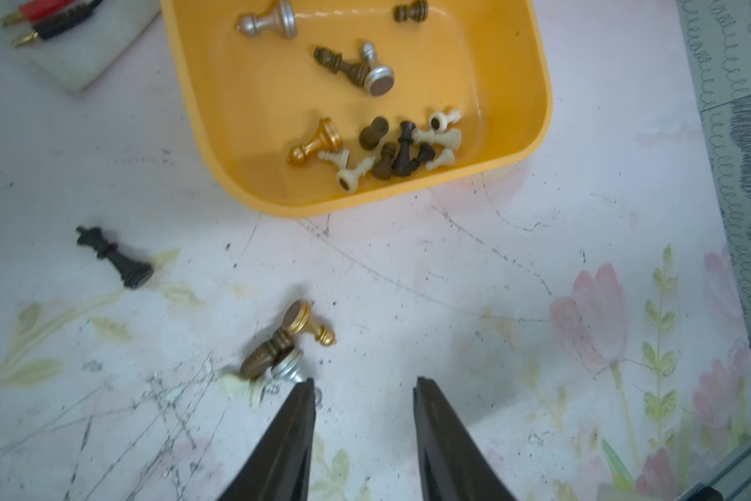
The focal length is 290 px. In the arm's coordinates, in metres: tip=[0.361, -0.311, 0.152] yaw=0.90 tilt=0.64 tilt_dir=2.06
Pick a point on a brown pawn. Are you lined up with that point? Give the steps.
Brown pawn: at (415, 12)
Where the gripper would land, going straight down: (317, 327)
Gap right in the image: about 0.078 m
Gap up in the image: about 0.242 m
Image right, in the arm's axes = (cos(yaw), sin(yaw)) = (cos(0.90), sin(0.90)) = (0.622, 0.783)
Image up, in the arm's axes = (-sin(yaw), cos(yaw)) = (-0.783, 0.622)
Move = gap right * image right + gap up * image up = 0.078 * (0.622, 0.783) + 0.242 * (-0.783, 0.622) = (-0.141, 0.212) m
Goal = tip + move = (0.361, -0.311) + (-0.141, 0.212) = (0.220, -0.099) m
Length of the move = sqrt((-0.141)^2 + 0.212^2) = 0.255 m
Lined up (within 0.02 m)? 0.255 >= 0.02, so no
